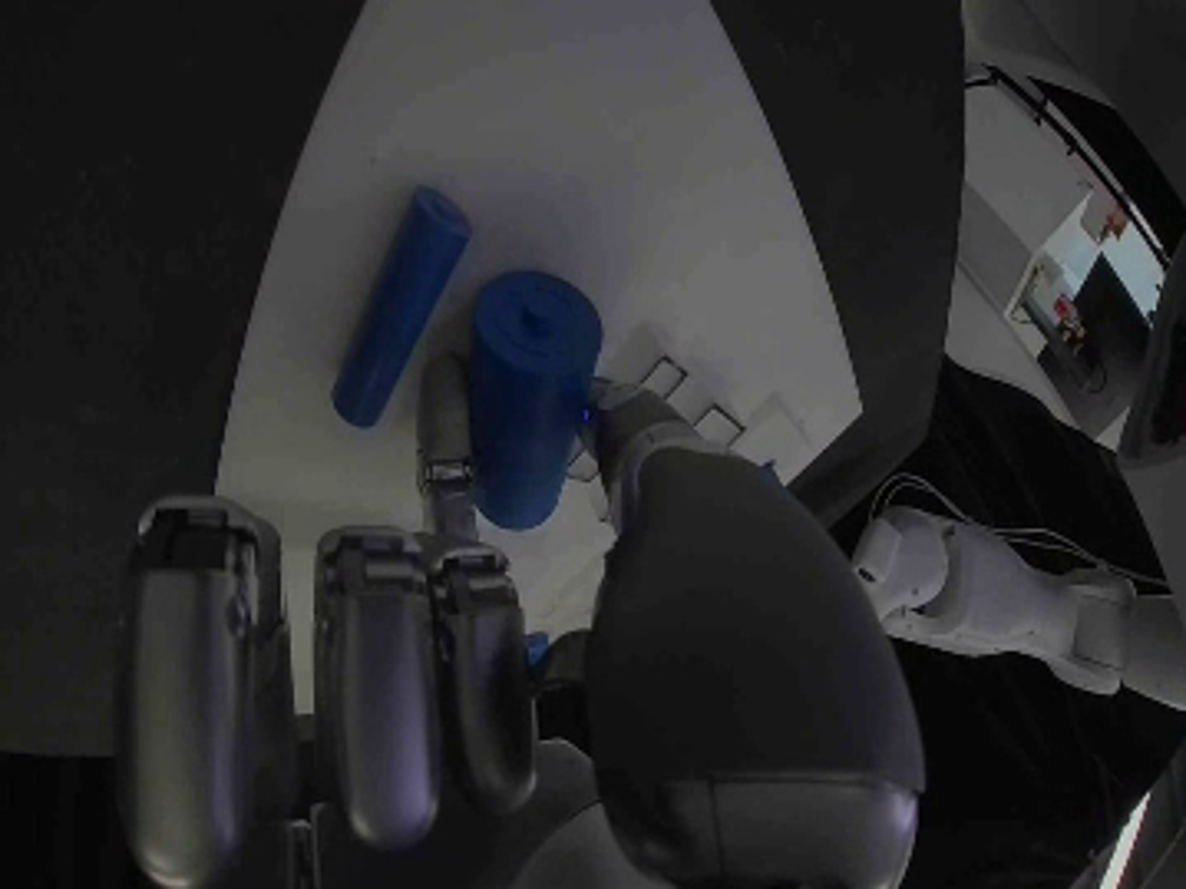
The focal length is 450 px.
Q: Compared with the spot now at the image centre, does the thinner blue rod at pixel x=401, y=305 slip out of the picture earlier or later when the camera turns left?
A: later
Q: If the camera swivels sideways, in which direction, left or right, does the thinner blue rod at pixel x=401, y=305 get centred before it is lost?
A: left
